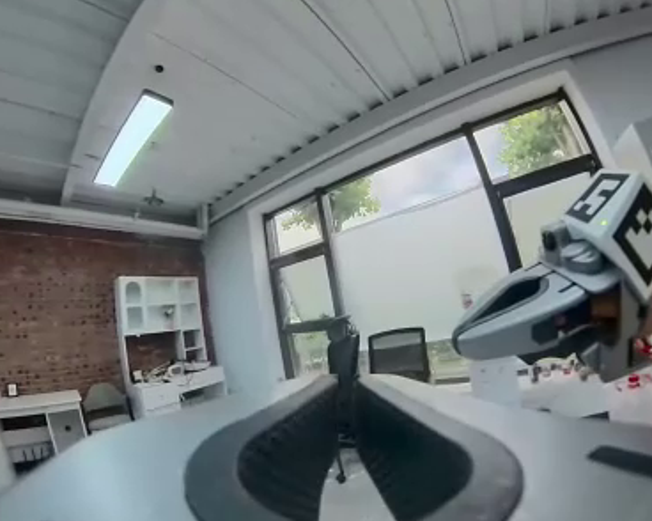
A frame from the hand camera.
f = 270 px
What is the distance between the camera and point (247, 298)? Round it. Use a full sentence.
Relative to the camera, point (247, 298) sits at a depth of 3.1 m.
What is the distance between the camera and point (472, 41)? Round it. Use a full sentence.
Relative to the camera, point (472, 41) sits at a depth of 1.4 m.
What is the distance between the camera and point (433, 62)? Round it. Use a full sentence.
Relative to the camera, point (433, 62) sits at a depth of 1.7 m.
